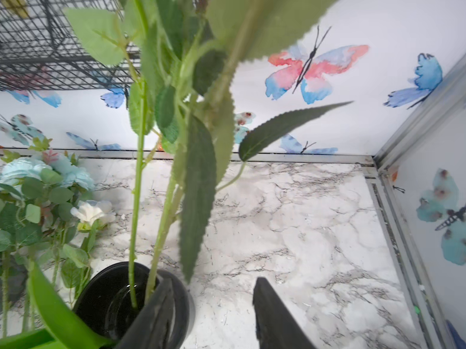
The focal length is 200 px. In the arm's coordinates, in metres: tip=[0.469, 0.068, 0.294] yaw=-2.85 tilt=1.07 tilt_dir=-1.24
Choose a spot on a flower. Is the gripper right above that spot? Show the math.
Flower: at (92, 210)
Where the gripper would land: (209, 291)
Error right in the picture ≈ -0.247 m
Error up in the picture ≈ 0.158 m
Picture right, in the arm's axes = (cos(yaw), sin(yaw)) = (cos(-2.85), sin(-2.85)) = (-0.958, -0.287)
Picture up, in the arm's axes = (-sin(yaw), cos(yaw)) = (0.287, -0.958)
Move = error right * picture right + error up * picture up = -0.247 * (-0.958, -0.287) + 0.158 * (0.287, -0.958) = (0.282, -0.080) m
New position = tip + move = (0.469, 0.068) + (0.282, -0.080) = (0.751, -0.012) m
Length of the move = sqrt(0.282^2 + (-0.080)^2) = 0.293 m
Lined up (within 0.02 m)? 0.293 >= 0.02, so no
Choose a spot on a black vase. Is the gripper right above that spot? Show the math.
Black vase: at (102, 306)
Where the gripper would land: (209, 291)
Error right in the picture ≈ -0.124 m
Error up in the picture ≈ 0.002 m
Picture right, in the arm's axes = (cos(yaw), sin(yaw)) = (cos(-2.85), sin(-2.85)) = (-0.958, -0.287)
Picture up, in the arm's axes = (-sin(yaw), cos(yaw)) = (0.287, -0.958)
Move = error right * picture right + error up * picture up = -0.124 * (-0.958, -0.287) + 0.002 * (0.287, -0.958) = (0.119, 0.034) m
New position = tip + move = (0.469, 0.068) + (0.119, 0.034) = (0.588, 0.102) m
Length of the move = sqrt(0.119^2 + 0.034^2) = 0.124 m
Lined up (within 0.02 m)? 0.124 >= 0.02, so no
